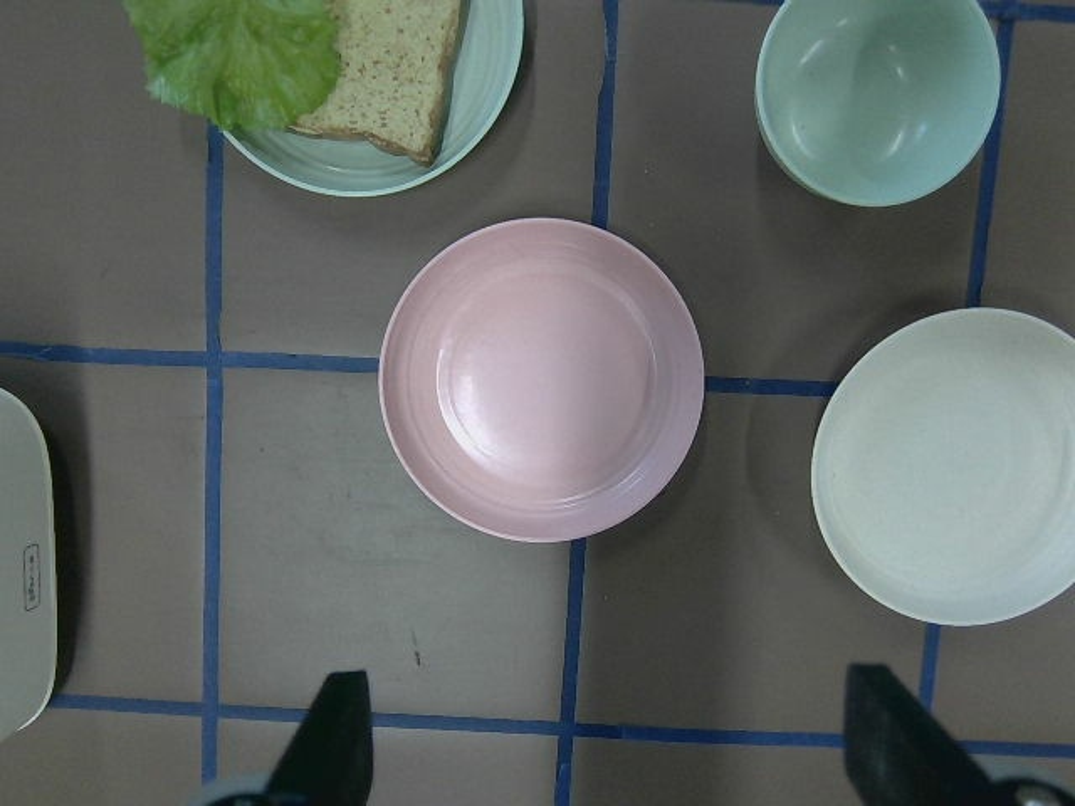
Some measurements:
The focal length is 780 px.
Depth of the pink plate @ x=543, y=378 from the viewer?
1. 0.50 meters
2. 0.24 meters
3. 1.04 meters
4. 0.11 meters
1
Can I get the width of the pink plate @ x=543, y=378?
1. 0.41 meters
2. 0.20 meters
2
